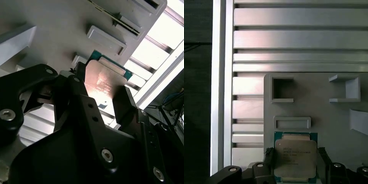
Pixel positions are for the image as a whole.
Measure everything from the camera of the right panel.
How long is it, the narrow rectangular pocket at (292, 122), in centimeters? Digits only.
5.7
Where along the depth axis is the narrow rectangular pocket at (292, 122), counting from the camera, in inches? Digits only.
9.3
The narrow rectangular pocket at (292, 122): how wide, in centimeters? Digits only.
1.8
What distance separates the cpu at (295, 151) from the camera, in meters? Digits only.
0.151
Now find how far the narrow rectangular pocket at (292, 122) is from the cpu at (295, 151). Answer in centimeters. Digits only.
8.6
